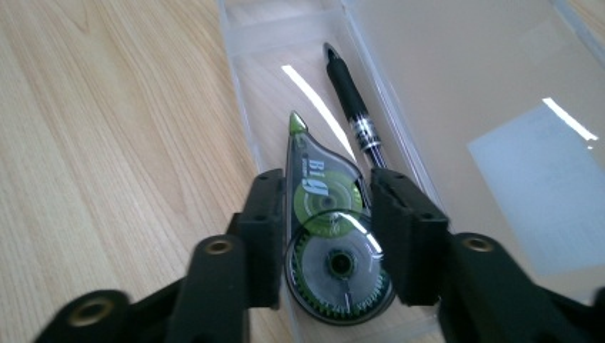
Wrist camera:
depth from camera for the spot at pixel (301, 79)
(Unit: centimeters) 18 centimeters
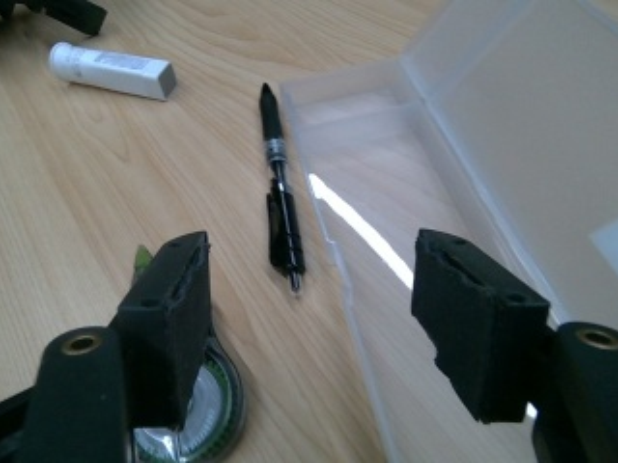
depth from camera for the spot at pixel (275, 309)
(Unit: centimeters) 19 centimeters
